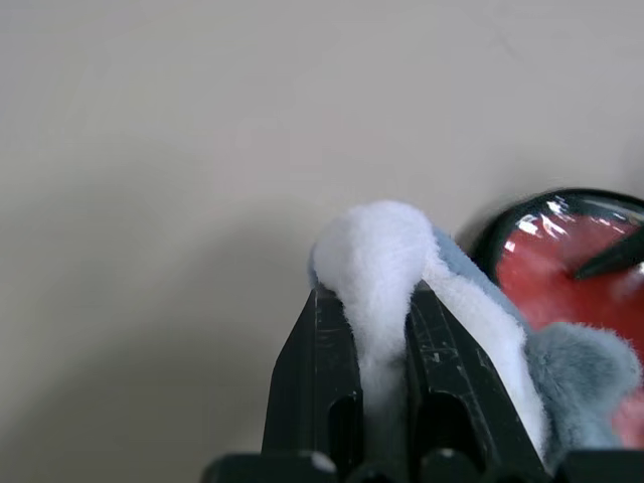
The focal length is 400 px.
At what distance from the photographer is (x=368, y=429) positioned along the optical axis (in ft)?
0.22

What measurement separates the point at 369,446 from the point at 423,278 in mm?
38

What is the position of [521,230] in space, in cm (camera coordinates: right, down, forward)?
(10.4, -0.6, 20.6)

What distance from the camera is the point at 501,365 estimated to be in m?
0.08

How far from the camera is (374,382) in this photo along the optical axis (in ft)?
0.22

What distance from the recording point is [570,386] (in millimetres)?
79

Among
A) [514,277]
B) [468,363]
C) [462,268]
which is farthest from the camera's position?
[514,277]

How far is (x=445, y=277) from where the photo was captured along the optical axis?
0.09 m

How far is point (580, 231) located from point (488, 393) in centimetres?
19.4

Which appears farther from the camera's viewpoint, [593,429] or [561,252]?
[561,252]

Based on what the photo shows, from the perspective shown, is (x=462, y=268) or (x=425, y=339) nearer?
(x=425, y=339)

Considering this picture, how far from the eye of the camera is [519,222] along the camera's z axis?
20.6 cm

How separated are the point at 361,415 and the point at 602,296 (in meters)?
0.20

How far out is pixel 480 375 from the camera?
64mm

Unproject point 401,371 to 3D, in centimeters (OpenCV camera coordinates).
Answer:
(1.4, 2.2, 6.9)

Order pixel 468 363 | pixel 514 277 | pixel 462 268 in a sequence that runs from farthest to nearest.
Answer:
pixel 514 277 → pixel 462 268 → pixel 468 363

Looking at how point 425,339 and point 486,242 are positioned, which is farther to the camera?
point 486,242

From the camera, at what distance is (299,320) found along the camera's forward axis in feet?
0.24

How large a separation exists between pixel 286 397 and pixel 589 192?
0.755 ft

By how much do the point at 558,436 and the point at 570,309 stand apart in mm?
146

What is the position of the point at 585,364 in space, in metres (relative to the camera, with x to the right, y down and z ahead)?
(0.053, 0.025, 0.079)

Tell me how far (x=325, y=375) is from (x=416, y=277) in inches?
1.29

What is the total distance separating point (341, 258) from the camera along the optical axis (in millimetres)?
82
